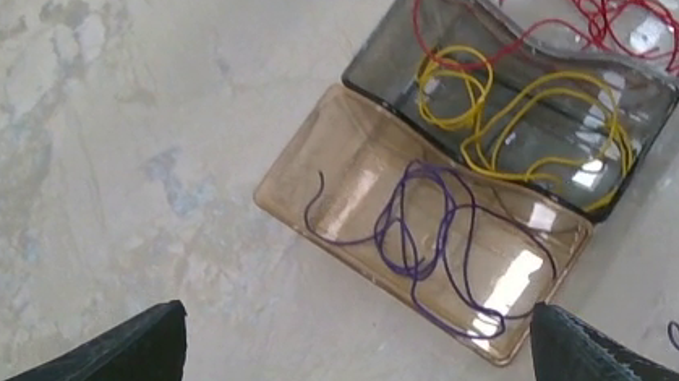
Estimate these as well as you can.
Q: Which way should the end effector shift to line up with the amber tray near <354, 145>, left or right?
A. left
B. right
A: A
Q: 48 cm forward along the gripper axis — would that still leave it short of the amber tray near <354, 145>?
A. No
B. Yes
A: A
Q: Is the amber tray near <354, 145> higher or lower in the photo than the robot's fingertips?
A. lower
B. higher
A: B
